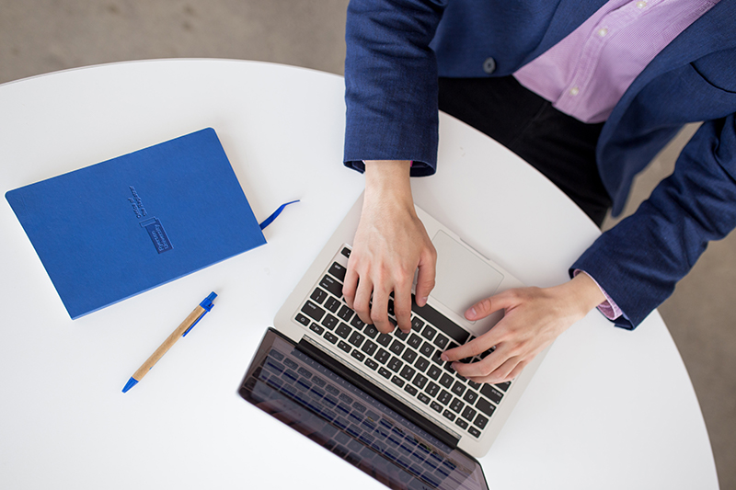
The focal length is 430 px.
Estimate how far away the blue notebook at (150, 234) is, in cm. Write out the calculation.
Edge pixels: (39, 259), (239, 182)
Physical size across the view ≈ 31.5 cm
Size in pixels = sqrt((239 - 39)^2 + (259 - 182)^2) = 214 px
Distance from the camera = focal length * physical size / size in pixels = 430 * 31.5 / 214 = 63.3 cm
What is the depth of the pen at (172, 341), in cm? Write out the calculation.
Edge pixels: (216, 294), (123, 393)
Physical size across the view ≈ 19.9 cm
Size in pixels = sqrt((216 - 123)^2 + (393 - 294)^2) = 136 px
Distance from the camera = focal length * physical size / size in pixels = 430 * 19.9 / 136 = 62.9 cm
